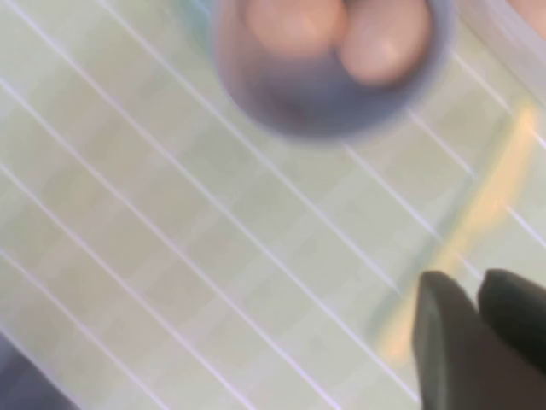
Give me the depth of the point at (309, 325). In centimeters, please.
32.1
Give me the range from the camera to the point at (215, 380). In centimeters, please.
32.9
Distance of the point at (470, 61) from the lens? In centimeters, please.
29.6
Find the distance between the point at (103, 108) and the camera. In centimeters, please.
31.9
